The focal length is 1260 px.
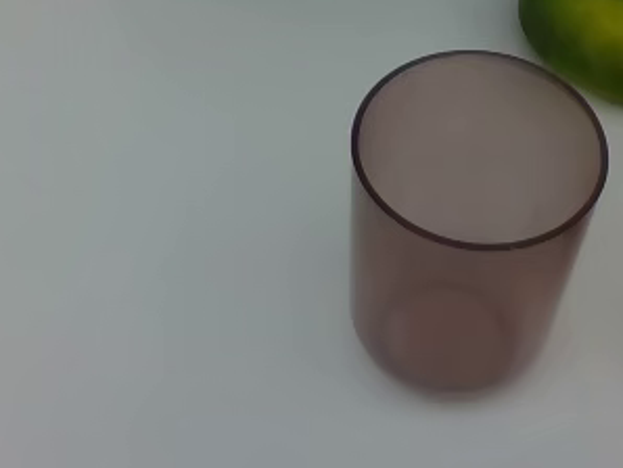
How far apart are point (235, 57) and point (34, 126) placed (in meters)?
0.08

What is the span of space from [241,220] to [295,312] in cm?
4.1

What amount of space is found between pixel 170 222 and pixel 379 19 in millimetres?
123

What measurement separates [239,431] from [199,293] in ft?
0.17

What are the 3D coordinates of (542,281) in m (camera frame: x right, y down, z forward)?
(0.060, 0.012, 0.330)

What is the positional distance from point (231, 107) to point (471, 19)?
10.2 centimetres

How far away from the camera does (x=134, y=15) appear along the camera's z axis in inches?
19.00

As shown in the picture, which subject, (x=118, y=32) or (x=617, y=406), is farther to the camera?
(x=118, y=32)

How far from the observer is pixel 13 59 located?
468 mm

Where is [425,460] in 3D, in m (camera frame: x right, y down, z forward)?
(0.034, 0.067, 0.380)

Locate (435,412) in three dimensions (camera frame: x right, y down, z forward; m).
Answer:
(0.038, 0.054, 0.389)

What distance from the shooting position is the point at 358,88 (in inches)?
18.29

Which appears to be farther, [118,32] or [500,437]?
[118,32]

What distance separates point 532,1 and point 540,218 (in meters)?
0.13

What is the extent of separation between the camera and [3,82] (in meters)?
0.46

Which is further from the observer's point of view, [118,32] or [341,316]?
[118,32]

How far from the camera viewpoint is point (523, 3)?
462 mm

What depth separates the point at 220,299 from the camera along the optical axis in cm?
41.1

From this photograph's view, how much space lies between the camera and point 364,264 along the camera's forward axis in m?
0.35

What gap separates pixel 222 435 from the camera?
0.38 meters

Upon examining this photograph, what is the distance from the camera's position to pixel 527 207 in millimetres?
354
